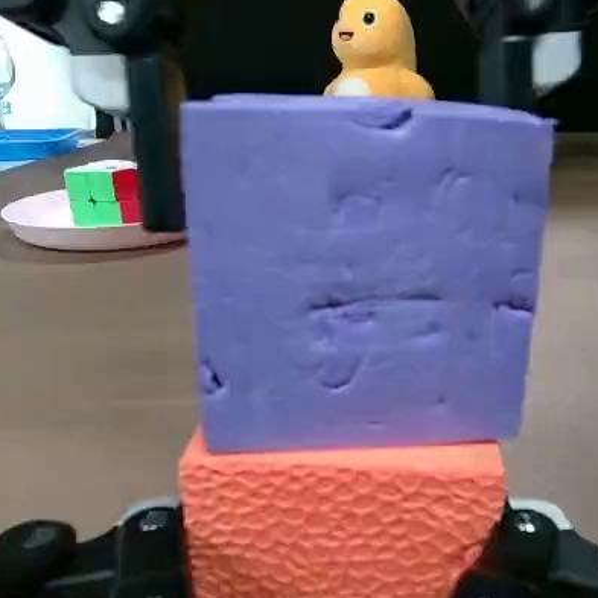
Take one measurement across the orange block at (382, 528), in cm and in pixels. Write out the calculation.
True size ≈ 5.4 cm
Opposite edges: (184, 528), (493, 528)
Size in the image = 493 - 184 = 309 px
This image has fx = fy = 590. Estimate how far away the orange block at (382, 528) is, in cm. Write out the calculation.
Distance from the camera = focal length × true size / size in the image = 590 × 5.4 / 309 = 10.3 cm
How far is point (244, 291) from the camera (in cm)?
9.1
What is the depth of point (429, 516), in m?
0.101
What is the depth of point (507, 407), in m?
0.103
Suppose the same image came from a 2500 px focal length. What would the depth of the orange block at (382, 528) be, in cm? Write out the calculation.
Distance from the camera = focal length × true size / size in the image = 2500 × 5.4 / 309 = 43.7 cm
